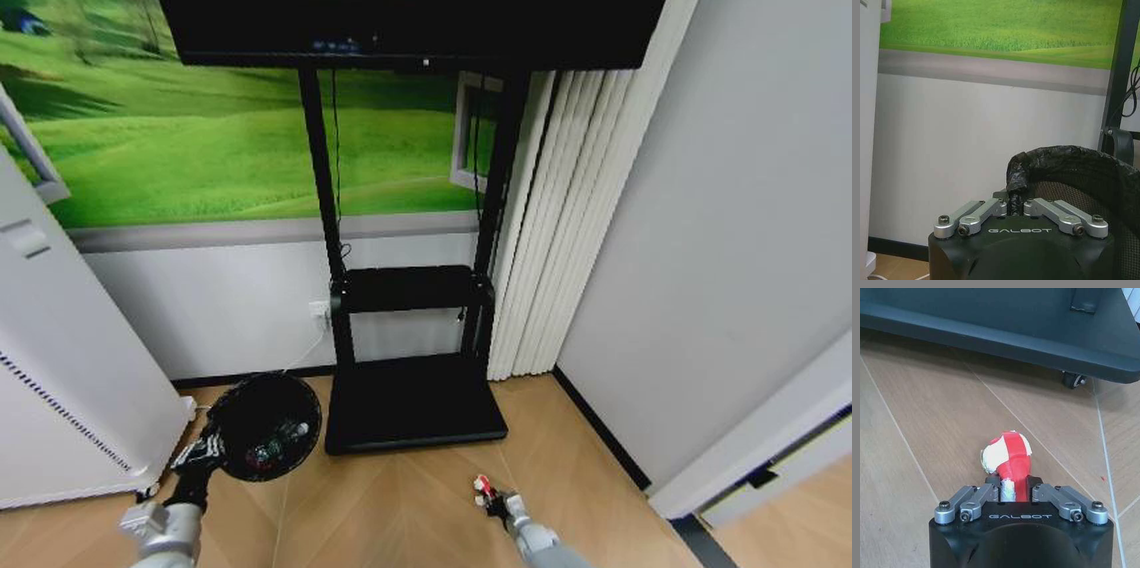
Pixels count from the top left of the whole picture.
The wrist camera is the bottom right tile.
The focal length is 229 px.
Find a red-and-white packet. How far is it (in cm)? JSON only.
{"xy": [1007, 454], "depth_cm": 20.8}
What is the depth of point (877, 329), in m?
0.31
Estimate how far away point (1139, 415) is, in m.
0.35
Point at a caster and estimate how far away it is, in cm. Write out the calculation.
Pixel: (1073, 379)
Endpoints: (1062, 378), (1084, 383)
Apparent size = √((1084 − 1062)² + (383 − 378)²) = 23 px
Physical size ≈ 3.5 cm
Depth = focal length × physical size ÷ apparent size = 229 × 3.5 ÷ 23 = 34.8 cm
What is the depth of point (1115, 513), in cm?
24.3
